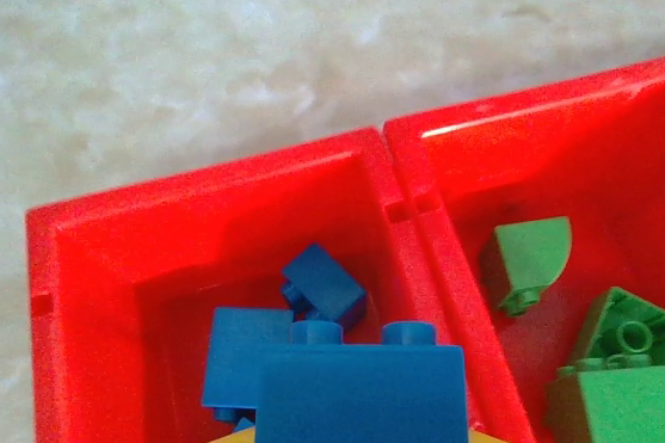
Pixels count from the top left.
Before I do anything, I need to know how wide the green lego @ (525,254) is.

approximately 36 mm

